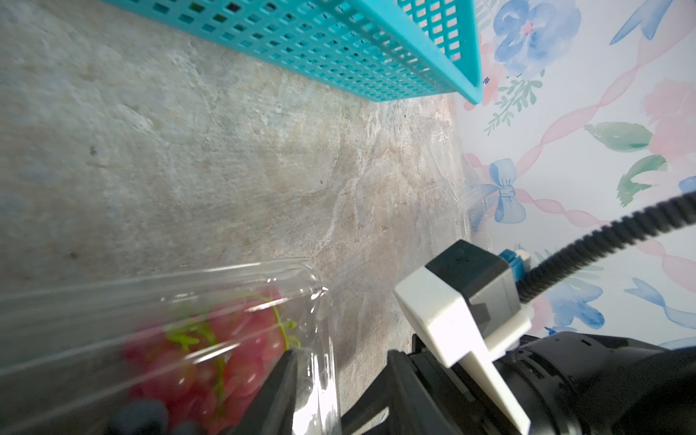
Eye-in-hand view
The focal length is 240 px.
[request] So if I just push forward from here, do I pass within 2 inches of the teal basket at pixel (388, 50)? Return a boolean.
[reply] False
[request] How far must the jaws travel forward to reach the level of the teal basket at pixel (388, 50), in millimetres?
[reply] The along-axis distance from the fingertips to the teal basket at pixel (388, 50) works out to 115 millimetres.
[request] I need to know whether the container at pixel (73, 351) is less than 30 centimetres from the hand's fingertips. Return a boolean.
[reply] True
